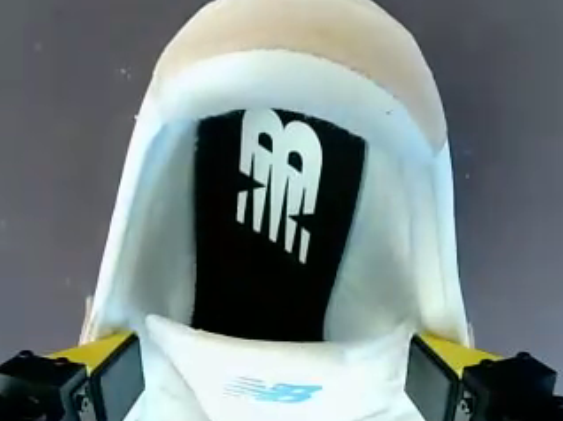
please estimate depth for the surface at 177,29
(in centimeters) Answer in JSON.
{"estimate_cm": 15.0}
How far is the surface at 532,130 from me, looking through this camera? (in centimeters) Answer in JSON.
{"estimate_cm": 15.9}
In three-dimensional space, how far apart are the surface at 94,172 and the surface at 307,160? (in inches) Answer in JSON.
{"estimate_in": 4.5}
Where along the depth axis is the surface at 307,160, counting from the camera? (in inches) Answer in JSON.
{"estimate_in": 5.0}
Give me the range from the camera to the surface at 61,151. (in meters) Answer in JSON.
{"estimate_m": 0.170}
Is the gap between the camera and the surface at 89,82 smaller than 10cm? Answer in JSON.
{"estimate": false}
